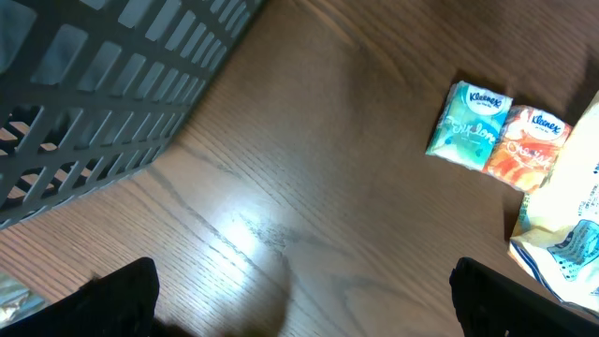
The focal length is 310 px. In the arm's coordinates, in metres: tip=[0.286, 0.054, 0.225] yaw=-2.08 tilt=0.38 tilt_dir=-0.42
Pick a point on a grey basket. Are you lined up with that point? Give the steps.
Grey basket: at (110, 62)
Spot straight below the gripper: (308, 184)
Gap right in the image ≈ -0.099 m
Gap up in the image ≈ 0.083 m
Image right, in the arm's axes = (cos(yaw), sin(yaw)) = (cos(-2.08), sin(-2.08)) = (-0.487, -0.873)
Image up, in the arm's axes = (-sin(yaw), cos(yaw)) = (0.873, -0.487)
Move = gap right · image right + gap up · image up = -0.099 · (-0.487, -0.873) + 0.083 · (0.873, -0.487) = (0.121, 0.046) m
New position = tip + move = (0.286, 0.054) + (0.121, 0.046) = (0.407, 0.100) m
Distance to move = √(0.121² + 0.046²) = 0.129 m
Lined up (within 0.02 m)? 0.129 ≥ 0.02, so no
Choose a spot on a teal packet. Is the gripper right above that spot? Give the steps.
Teal packet: at (477, 108)
Spot straight below the gripper: (308, 184)
Gap right in the image ≈ 0.158 m
Gap up in the image ≈ 0.078 m
Image right, in the arm's axes = (cos(yaw), sin(yaw)) = (cos(-2.08), sin(-2.08)) = (-0.487, -0.873)
Image up, in the arm's axes = (-sin(yaw), cos(yaw)) = (0.873, -0.487)
Move = gap right · image right + gap up · image up = 0.158 · (-0.487, -0.873) + 0.078 · (0.873, -0.487) = (-0.009, -0.176) m
New position = tip + move = (0.286, 0.054) + (-0.009, -0.176) = (0.277, -0.122) m
Distance to move = √((-0.009)² + (-0.176)²) = 0.176 m
Lined up (within 0.02 m)? 0.176 ≥ 0.02, so no
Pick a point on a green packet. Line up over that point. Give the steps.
Green packet: at (21, 302)
Spot straight below the gripper: (308, 184)
Gap right in the image ≈ -0.335 m
Gap up in the image ≈ -0.146 m
Image right, in the arm's axes = (cos(yaw), sin(yaw)) = (cos(-2.08), sin(-2.08)) = (-0.487, -0.873)
Image up, in the arm's axes = (-sin(yaw), cos(yaw)) = (0.873, -0.487)
Move = gap right · image right + gap up · image up = -0.335 · (-0.487, -0.873) + (-0.146) · (0.873, -0.487) = (0.036, 0.364) m
New position = tip + move = (0.286, 0.054) + (0.036, 0.364) = (0.322, 0.418) m
Distance to move = √(0.036² + 0.364²) = 0.366 m
Already lined up (within 0.02 m)? 0.366 ≥ 0.02, so no
